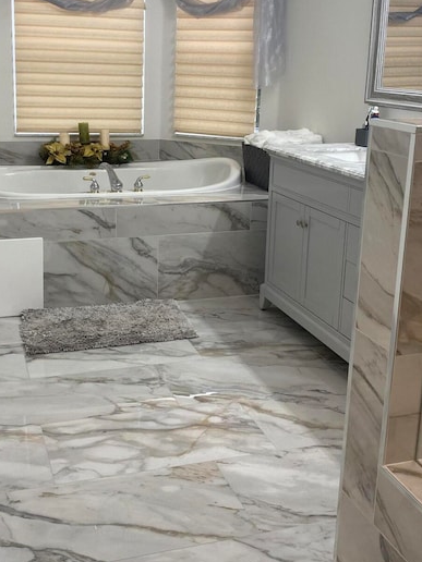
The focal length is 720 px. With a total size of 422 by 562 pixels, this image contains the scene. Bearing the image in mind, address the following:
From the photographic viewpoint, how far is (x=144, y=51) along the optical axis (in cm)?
463

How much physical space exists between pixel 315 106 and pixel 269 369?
1.70m

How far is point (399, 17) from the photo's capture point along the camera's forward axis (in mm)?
3282

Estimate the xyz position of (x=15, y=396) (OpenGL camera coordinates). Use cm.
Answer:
(-76, -45, -280)

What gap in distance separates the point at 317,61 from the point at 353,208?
58.4 inches

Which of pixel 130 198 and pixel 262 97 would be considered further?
pixel 262 97

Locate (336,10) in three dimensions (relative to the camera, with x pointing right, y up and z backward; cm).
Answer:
(68, 146, -378)

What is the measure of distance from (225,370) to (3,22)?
2707mm

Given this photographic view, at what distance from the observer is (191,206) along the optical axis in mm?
3776

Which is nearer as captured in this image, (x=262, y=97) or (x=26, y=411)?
(x=26, y=411)

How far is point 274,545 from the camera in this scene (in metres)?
2.06

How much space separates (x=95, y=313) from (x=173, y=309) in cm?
40

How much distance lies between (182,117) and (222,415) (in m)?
2.55

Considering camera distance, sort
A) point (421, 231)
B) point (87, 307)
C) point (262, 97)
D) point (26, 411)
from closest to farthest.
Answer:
point (421, 231), point (26, 411), point (87, 307), point (262, 97)

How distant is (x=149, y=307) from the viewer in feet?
12.0

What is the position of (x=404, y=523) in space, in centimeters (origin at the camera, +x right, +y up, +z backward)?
(37, -46, -145)

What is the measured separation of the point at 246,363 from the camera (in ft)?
10.5

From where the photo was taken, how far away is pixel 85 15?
4.44 m

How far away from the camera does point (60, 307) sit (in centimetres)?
365

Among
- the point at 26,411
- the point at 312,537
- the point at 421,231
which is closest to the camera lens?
the point at 421,231

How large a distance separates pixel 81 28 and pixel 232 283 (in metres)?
1.96

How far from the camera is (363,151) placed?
3374 millimetres

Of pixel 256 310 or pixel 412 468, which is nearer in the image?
pixel 412 468
